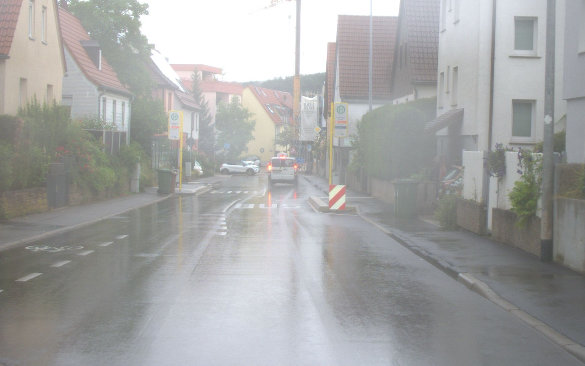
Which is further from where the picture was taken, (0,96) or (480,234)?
(0,96)

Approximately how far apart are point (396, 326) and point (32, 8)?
15.4 m

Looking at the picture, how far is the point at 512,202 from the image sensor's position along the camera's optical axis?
18.2 m

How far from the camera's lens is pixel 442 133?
3413 cm

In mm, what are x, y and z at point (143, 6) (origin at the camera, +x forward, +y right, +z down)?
(60684, -8529, -9989)

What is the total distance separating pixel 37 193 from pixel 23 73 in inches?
285

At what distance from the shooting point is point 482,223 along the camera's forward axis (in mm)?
20310

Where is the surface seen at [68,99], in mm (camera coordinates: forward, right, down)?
(39542, -8410, -2988)

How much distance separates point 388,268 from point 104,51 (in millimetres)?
25964

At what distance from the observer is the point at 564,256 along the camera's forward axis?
14375mm

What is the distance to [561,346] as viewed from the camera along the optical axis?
872 centimetres

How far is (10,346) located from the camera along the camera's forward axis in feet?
27.7

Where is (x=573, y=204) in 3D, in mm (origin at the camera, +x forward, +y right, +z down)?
(13991, 3793, 340)

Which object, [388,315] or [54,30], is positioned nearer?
[388,315]

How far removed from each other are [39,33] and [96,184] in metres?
5.44

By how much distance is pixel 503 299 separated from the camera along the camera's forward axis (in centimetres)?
1144

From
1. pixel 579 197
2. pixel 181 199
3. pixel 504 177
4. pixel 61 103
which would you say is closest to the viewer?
pixel 579 197

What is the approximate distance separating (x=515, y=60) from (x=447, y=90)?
8.02 m

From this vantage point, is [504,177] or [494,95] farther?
[494,95]

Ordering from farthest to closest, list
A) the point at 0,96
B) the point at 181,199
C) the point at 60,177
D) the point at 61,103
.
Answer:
the point at 181,199, the point at 61,103, the point at 0,96, the point at 60,177

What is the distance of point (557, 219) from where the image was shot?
568 inches

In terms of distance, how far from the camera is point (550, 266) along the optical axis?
14230 millimetres

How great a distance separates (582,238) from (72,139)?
23.9 metres
